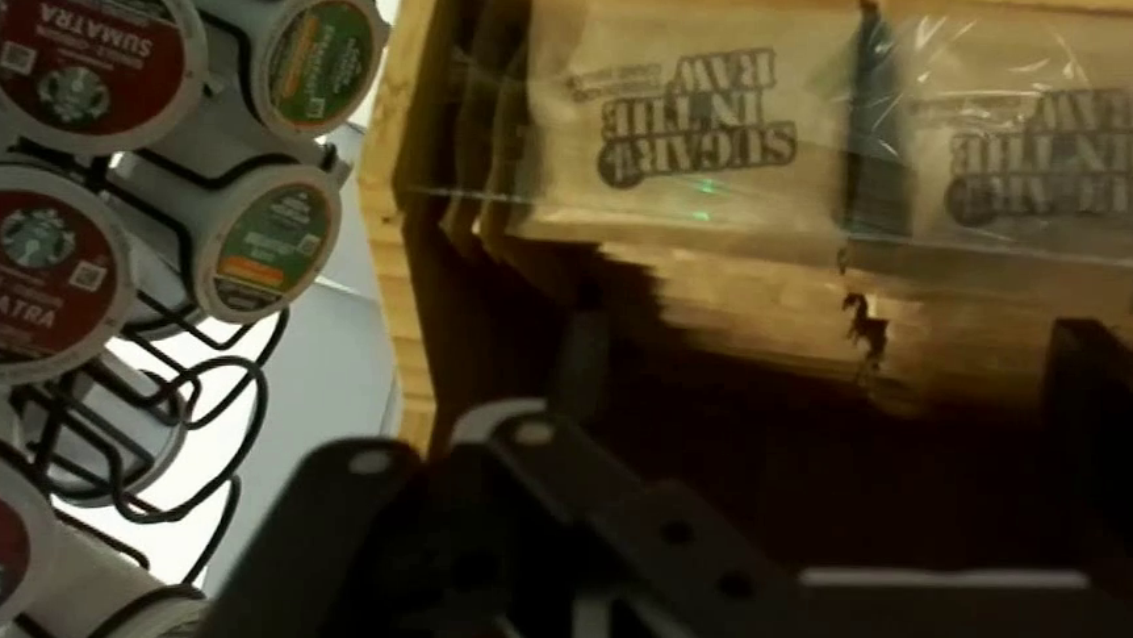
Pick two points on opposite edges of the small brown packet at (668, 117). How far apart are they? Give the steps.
Real span ≈ 5.9 cm
Edges: (528, 108), (845, 129)
Apparent span = √((845 − 528)² + (129 − 108)²) = 318 px
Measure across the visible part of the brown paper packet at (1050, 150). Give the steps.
Real span ≈ 4.9 cm
Edges: (1031, 295), (1070, 12)
Apparent span = √((1070 − 1031)² + (295 − 12)²) = 286 px
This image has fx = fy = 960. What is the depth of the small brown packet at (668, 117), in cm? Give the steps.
Distance from the camera = focal length × real span / apparent span = 960 × 5.9 / 318 = 17.8 cm
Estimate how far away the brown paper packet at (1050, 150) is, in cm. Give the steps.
Distance from the camera = focal length × real span / apparent span = 960 × 4.9 / 286 = 16.4 cm
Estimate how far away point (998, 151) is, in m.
0.166
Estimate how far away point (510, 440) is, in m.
0.116
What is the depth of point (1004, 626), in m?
0.089
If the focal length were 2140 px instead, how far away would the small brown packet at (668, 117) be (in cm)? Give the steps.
Distance from the camera = focal length × real span / apparent span = 2140 × 5.9 / 318 = 39.7 cm
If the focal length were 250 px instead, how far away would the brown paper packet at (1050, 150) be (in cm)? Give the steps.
Distance from the camera = focal length × real span / apparent span = 250 × 4.9 / 286 = 4.3 cm
